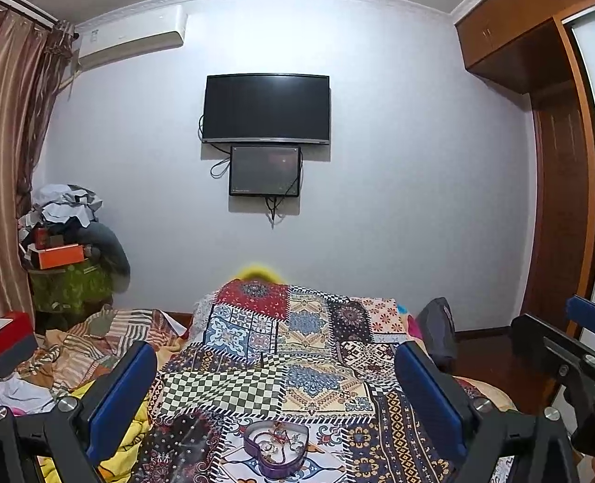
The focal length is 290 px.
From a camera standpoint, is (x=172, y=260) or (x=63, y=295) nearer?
(x=63, y=295)

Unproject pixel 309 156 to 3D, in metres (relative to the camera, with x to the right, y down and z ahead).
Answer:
(0.075, -0.503, 1.644)

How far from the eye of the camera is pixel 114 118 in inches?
60.31

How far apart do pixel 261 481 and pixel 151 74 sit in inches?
83.91

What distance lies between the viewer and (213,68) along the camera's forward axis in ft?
5.032

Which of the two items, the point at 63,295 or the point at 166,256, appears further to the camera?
the point at 166,256

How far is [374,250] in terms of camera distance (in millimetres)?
1744

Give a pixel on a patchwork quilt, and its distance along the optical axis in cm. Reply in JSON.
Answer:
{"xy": [312, 382], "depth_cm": 51.2}

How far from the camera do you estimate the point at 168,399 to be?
45.7 cm

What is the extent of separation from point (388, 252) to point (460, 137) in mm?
981

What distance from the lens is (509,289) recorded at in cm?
183.9

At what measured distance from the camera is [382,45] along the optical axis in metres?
1.556

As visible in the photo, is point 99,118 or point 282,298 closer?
point 282,298

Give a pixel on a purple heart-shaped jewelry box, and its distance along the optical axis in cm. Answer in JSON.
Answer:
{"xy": [277, 447], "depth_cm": 33.9}

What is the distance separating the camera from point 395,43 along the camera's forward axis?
61.19 inches

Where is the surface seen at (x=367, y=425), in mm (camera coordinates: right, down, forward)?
(129, 316, 413)

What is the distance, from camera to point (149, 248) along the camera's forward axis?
65.57 inches

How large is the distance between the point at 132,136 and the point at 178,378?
1.658 metres

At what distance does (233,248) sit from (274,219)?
30.3 centimetres
